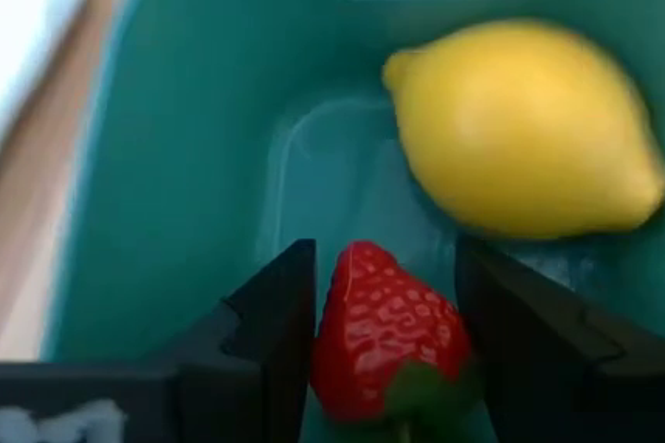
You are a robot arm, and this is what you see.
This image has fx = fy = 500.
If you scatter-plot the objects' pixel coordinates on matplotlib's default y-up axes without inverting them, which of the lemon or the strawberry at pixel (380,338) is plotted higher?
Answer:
The strawberry.
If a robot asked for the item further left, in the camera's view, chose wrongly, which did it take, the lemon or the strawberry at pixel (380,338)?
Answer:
The lemon.
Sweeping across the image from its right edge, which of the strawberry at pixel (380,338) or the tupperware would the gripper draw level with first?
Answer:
The strawberry.
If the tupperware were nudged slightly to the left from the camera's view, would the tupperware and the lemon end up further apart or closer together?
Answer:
Further apart.
